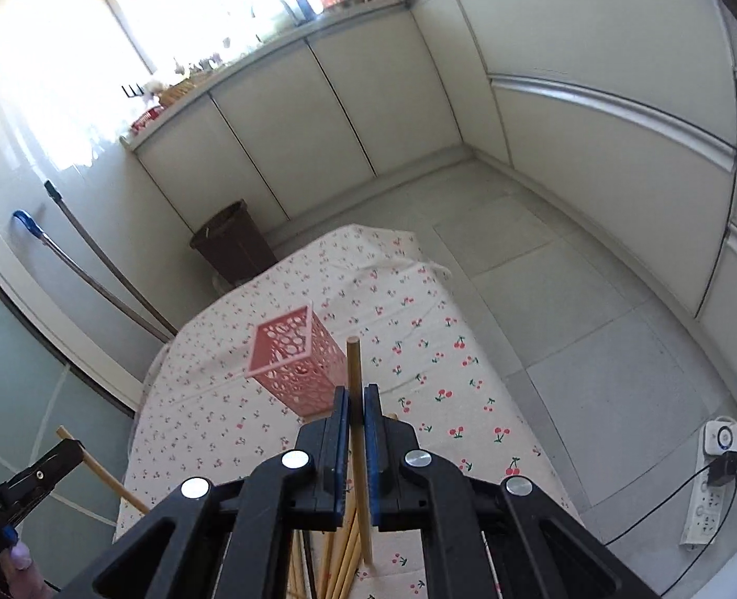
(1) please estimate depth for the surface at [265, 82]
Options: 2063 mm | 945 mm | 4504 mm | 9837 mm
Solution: 945 mm
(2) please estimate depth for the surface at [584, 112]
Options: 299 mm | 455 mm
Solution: 455 mm
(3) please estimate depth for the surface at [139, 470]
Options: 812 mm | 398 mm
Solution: 398 mm
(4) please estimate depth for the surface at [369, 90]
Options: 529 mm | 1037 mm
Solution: 1037 mm
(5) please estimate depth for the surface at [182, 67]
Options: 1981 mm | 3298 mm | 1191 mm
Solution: 1191 mm
